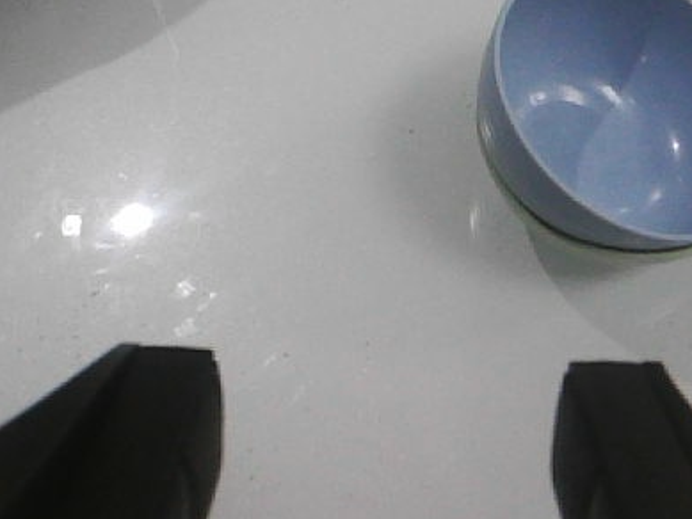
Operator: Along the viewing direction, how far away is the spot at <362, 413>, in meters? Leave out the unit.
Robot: 0.396
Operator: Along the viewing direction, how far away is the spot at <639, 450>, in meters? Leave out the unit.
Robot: 0.094
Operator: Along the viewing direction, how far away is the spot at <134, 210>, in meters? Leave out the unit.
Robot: 0.444
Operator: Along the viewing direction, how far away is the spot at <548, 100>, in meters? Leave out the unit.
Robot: 0.405
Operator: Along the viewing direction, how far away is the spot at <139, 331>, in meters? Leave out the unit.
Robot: 0.422
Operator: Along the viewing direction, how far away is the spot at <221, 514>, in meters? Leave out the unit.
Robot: 0.389
